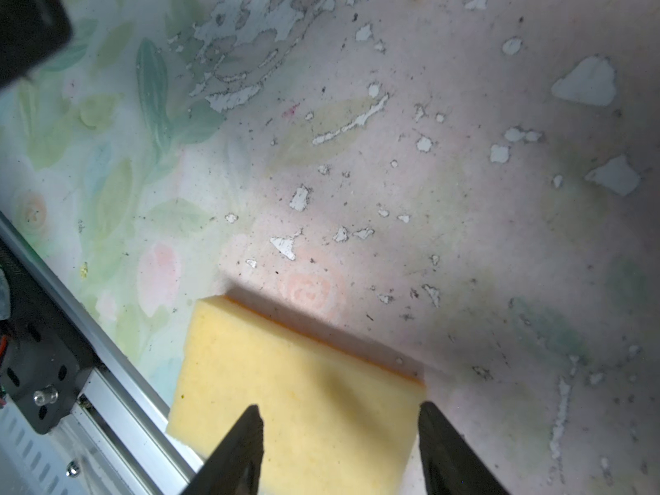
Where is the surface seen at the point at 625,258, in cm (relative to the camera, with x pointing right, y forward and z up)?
(11.5, 10.5, -0.4)

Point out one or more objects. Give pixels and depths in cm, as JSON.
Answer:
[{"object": "metal rail", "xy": [114, 386], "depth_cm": 18.7}]

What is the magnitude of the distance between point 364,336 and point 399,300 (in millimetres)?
24

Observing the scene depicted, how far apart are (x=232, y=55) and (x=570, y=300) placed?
196mm

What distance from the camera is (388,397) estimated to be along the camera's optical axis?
0.114 metres

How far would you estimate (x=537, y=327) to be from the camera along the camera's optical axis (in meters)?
0.114

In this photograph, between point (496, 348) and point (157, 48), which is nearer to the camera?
point (496, 348)

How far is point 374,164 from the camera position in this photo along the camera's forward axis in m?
0.134

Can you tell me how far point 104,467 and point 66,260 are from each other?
0.134 m

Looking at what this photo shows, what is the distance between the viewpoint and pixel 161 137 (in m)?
0.172

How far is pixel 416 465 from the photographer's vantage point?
0.127 meters

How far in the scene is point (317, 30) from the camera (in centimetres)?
14.2

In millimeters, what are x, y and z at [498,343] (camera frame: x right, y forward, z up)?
(74, 118, -39)

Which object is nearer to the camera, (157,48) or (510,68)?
(510,68)

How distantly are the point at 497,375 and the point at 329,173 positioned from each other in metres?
0.116

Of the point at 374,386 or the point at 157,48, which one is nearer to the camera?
the point at 374,386

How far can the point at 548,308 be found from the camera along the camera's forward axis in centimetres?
11.3

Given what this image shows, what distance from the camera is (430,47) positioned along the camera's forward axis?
126 mm
